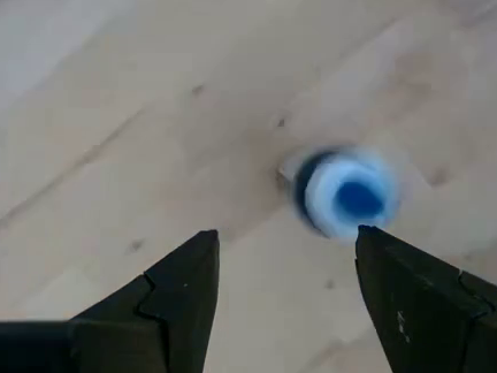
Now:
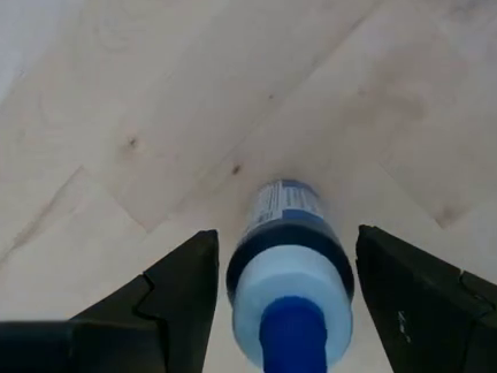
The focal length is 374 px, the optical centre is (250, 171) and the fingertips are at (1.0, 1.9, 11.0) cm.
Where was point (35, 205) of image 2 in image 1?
[102, 130]
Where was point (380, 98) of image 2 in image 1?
[398, 82]
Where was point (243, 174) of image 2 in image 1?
[285, 128]
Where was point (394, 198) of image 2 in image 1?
[398, 161]
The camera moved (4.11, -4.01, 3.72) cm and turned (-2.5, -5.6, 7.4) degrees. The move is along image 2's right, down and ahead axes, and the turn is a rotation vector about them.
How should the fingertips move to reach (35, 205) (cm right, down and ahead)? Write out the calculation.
Same point in image 1: (102, 130)
Lens distortion: small
Without the rotation = (102, 130) rotated by (2.5, 5.6, -7.4) degrees = (137, 132)
Parallax in x = 137 - 35 = 102 px
Pixels from centre = 137 - 250 = -113 px
Depth = (focal length * move right - pixels from centre * move ahead) / parallax = (374 * 4.11 - (-113) * 3.72) / 102 = (1537.14 - (-420.36)) / 102 = 1957.5 / 102 = 19.2 cm
Right of the camera: about -11.2 cm
Down from the camera: about 1.8 cm
From the fingertips = (right, down, depth) - fingertips = (-11.2, 1.8, 19.2) - (1.0, 1.9, 11.0) = (-12.2, -0.1, 8.2) cm
Between the fingers? no
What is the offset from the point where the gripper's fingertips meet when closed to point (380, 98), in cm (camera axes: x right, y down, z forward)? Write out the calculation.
Same point in image 1: (398, 82)
Lens distortion: small
Without the rotation = (398, 82) rotated by (2.5, 5.6, -7.4) degrees = (429, 38)
Parallax in y = 38 - 98 = -60 px
Pixels from centre = 38 - 171 = -133 px
Depth = (focal length * move down - pixels from centre * move ahead) / parallax = (374 * (-4.01) - (-133) * 3.72) / (-60) = (-1499.74 - (-494.76)) / (-60) = -1004.98 / (-60) = 16.7 cm
Right of the camera = (x - centre x) * depth / focal length = (380 - 250) * 16.7 / 374 = 5.8 cm
Down from the camera = (y - centre y) * depth / focal length = (98 - 171) * 16.7 / 374 = -3.3 cm
From the fingertips = (right, down, depth) - fingertips = (5.8, -3.3, 16.7) - (1.0, 1.9, 11.0) = (4.8, -5.2, 5.7) cm
Between the fingers? no
